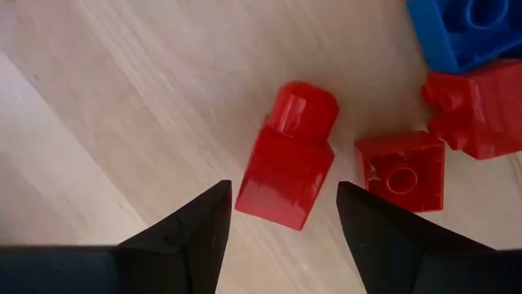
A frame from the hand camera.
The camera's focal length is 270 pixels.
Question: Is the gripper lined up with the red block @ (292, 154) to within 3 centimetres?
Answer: Yes.

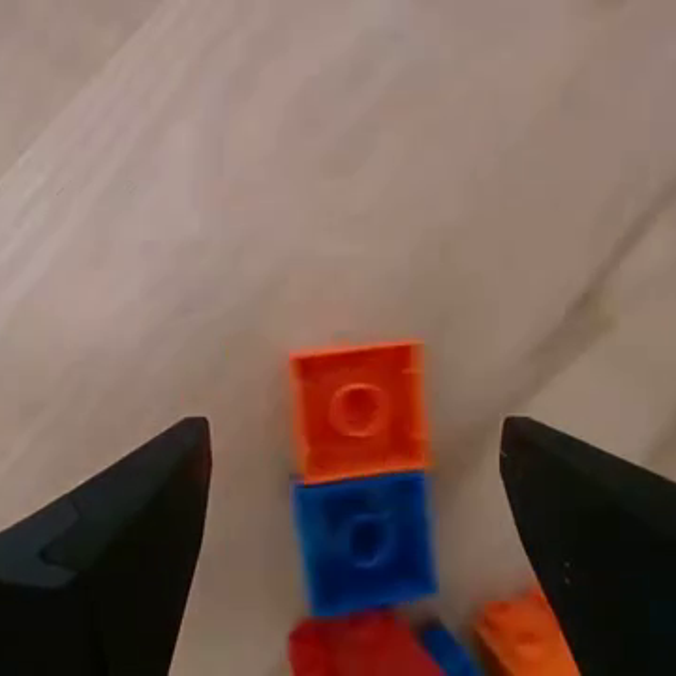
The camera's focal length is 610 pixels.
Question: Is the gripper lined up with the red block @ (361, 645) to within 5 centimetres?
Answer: No.

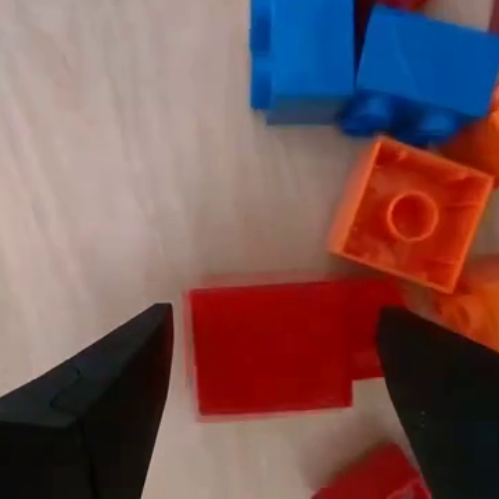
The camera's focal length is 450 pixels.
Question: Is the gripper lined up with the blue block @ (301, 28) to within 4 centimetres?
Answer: No.

